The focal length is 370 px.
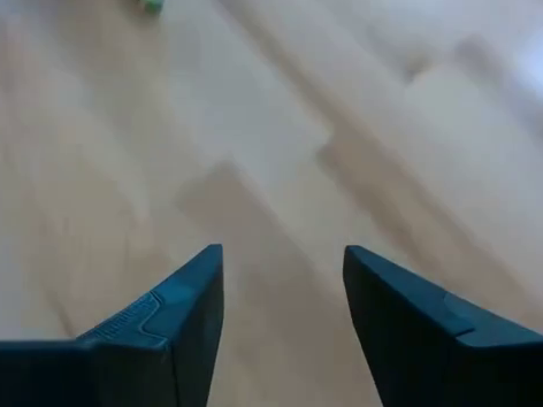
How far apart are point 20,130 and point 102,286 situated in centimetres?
8.3

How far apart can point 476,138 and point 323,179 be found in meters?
0.070

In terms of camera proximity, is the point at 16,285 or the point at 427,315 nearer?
the point at 427,315

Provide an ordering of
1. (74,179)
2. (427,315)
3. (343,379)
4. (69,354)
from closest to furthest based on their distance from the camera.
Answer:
1. (69,354)
2. (427,315)
3. (343,379)
4. (74,179)

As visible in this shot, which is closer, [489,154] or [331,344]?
[331,344]

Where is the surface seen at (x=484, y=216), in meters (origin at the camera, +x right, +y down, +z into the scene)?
(0.087, 0.005, 0.155)

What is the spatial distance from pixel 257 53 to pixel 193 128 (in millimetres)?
48

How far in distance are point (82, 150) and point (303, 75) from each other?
104 mm

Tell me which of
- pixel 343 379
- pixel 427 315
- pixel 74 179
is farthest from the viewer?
pixel 74 179

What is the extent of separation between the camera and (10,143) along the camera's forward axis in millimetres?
163

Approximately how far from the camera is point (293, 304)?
145 mm

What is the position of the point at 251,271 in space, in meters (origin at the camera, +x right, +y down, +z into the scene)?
(-0.008, 0.027, 0.148)

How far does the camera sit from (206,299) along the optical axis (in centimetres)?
7.7

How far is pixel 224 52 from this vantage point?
0.580 ft

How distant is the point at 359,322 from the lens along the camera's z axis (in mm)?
97

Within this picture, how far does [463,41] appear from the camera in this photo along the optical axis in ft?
0.589

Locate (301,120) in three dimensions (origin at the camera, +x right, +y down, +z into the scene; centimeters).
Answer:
(1.3, -3.7, 16.7)

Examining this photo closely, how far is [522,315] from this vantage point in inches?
5.69

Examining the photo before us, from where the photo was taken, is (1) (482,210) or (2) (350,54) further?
(2) (350,54)

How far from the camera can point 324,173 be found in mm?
160

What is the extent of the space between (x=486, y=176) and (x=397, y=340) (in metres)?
0.111

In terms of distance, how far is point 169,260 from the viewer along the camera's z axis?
149mm

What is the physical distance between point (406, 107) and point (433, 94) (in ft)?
0.046
